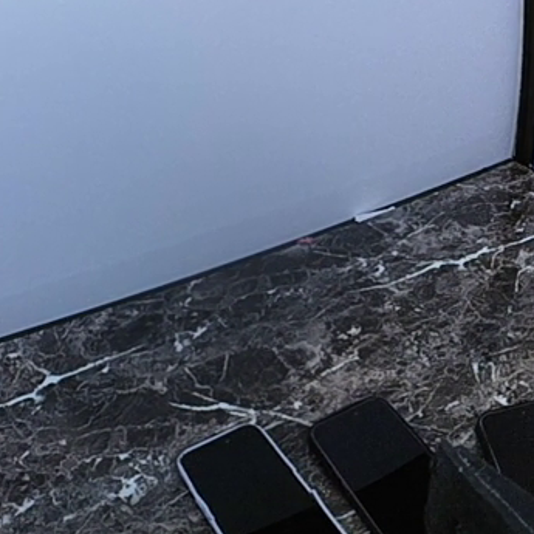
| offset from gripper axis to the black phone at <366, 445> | 13 centimetres to the right, 24 centimetres down. |
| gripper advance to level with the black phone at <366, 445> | 21 centimetres. |
